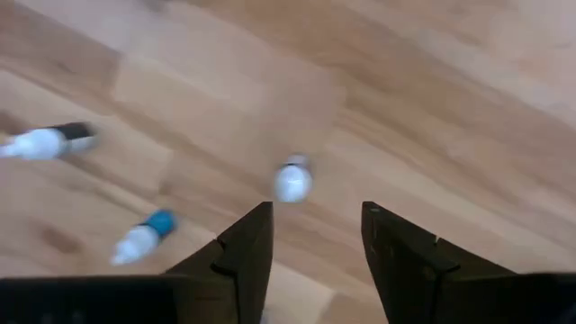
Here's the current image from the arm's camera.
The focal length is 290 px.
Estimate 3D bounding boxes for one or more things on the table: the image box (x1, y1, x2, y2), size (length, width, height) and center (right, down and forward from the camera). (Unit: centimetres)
small white bottle: [111, 210, 176, 266], [1.9, 1.7, 4.0], [-8.9, 4.5, 18.3] cm

